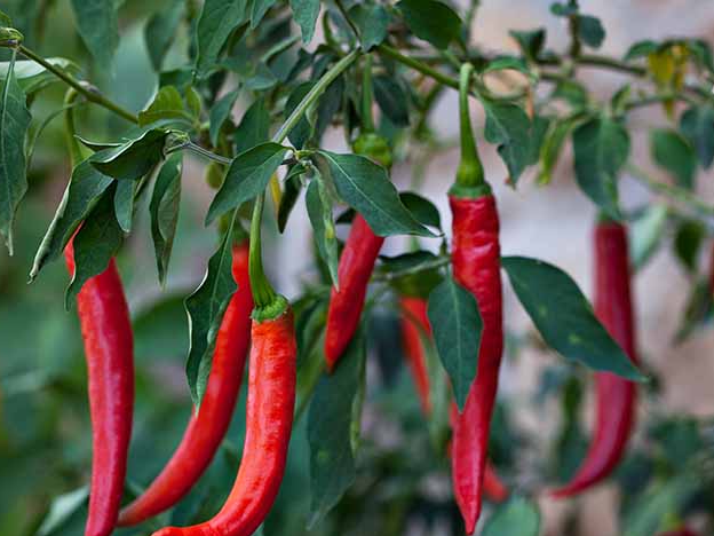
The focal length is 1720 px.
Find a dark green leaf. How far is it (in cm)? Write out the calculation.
Pixel: (6, 155)
Edges: (8, 249), (10, 70)
Span in pixels = sqrt((10 - 8)**2 + (249 - 70)**2) = 179 px
Real span ~ 4.8 cm
Depth = focal length * real span / span in pixels = 1720 * 4.8 / 179 = 46.1 cm
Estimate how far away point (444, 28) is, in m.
0.50
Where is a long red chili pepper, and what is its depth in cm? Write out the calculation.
Pixel: (486, 294)
Edges: (469, 64), (473, 531)
Span in pixels = sqrt((473 - 469)**2 + (531 - 64)**2) = 467 px
Real span ~ 13.7 cm
Depth = focal length * real span / span in pixels = 1720 * 13.7 / 467 = 50.5 cm
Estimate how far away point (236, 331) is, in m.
0.50
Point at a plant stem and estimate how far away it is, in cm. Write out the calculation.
Pixel: (315, 94)
Edges: (274, 141), (357, 48)
Span in pixels = sqrt((357 - 274)**2 + (141 - 48)**2) = 125 px
Real span ~ 3.4 cm
Depth = focal length * real span / span in pixels = 1720 * 3.4 / 125 = 46.8 cm
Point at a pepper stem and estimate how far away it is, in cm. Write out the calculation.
Pixel: (468, 147)
Edges: (463, 64), (470, 196)
Span in pixels = sqrt((470 - 463)**2 + (196 - 64)**2) = 132 px
Real span ~ 3.9 cm
Depth = focal length * real span / span in pixels = 1720 * 3.9 / 132 = 50.8 cm
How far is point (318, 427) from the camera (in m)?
0.52
